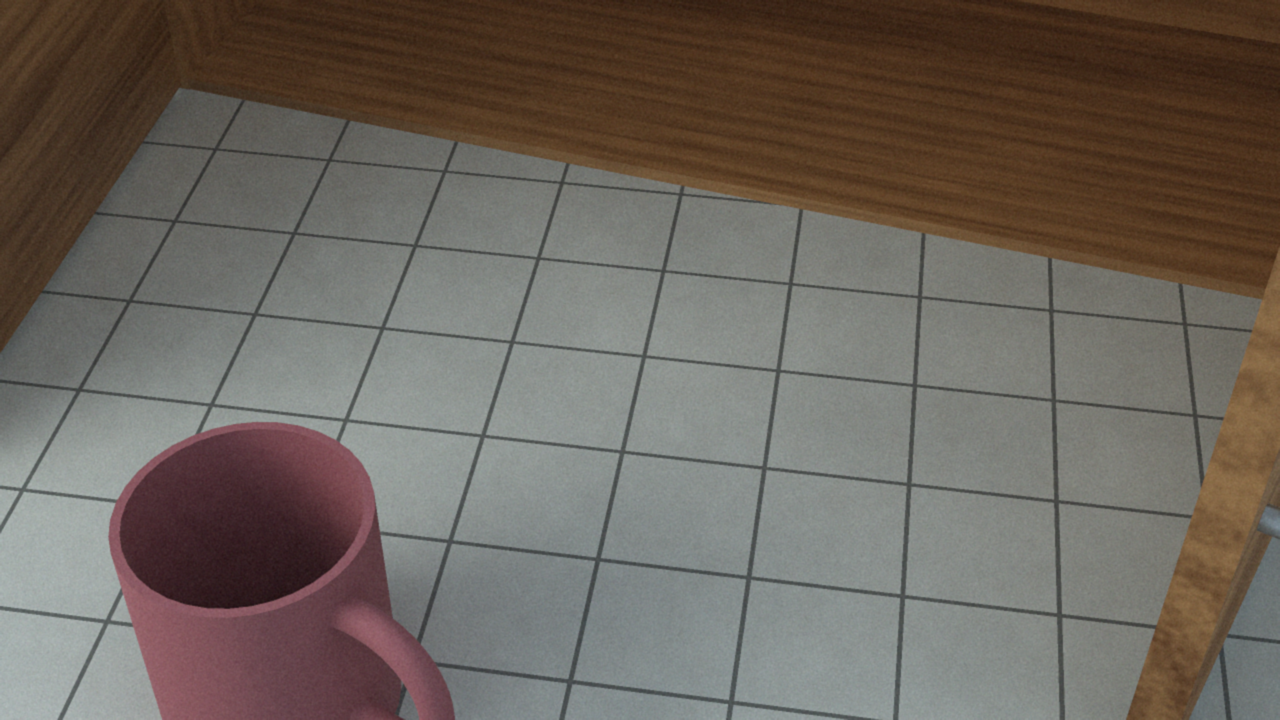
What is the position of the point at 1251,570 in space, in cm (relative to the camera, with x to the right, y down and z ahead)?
(18.8, 6.5, 53.3)

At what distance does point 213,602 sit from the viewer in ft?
1.799

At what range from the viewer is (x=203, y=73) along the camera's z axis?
783 mm

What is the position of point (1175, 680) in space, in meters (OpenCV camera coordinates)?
(0.146, 0.088, 0.475)

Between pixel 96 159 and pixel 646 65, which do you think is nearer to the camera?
pixel 96 159

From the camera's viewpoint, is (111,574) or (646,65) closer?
(111,574)

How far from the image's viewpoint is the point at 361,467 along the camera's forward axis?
0.498 meters

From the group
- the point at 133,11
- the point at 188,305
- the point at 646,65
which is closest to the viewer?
the point at 188,305

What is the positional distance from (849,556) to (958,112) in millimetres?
260

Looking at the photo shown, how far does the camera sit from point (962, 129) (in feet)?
2.469

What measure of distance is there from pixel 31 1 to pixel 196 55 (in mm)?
145

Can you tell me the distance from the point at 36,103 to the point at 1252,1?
20.86 inches

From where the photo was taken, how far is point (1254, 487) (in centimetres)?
42.1

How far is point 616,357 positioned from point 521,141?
13.7cm

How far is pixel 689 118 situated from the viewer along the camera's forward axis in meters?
0.758

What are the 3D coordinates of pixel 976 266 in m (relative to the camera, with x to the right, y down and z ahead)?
(0.134, -0.037, 0.693)

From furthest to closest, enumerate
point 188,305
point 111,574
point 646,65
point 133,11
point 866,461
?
point 646,65
point 133,11
point 188,305
point 866,461
point 111,574

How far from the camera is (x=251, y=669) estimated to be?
47.4 cm

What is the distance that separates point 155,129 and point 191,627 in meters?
0.356

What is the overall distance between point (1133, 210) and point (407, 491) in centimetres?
32.1

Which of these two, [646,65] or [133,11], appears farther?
[646,65]

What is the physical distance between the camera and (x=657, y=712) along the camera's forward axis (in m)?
0.535

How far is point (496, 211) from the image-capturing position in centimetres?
71.9
